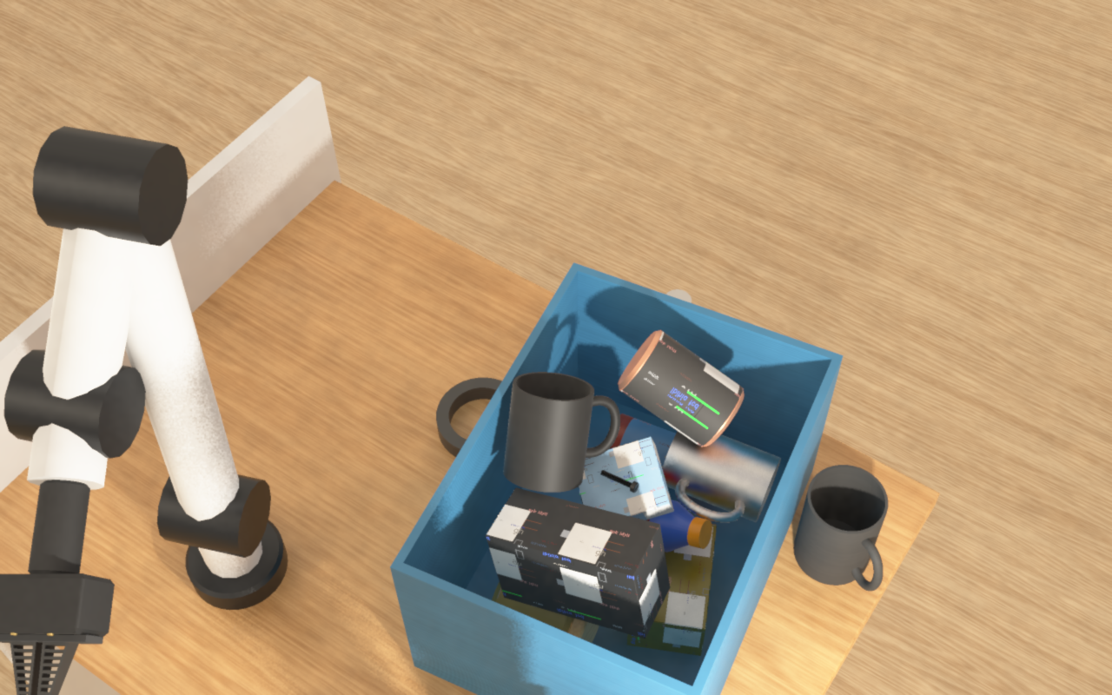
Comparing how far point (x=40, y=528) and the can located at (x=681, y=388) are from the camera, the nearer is point (x=40, y=528).
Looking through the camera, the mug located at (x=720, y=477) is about 136 centimeters away.
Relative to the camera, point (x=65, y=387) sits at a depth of 110 centimeters.
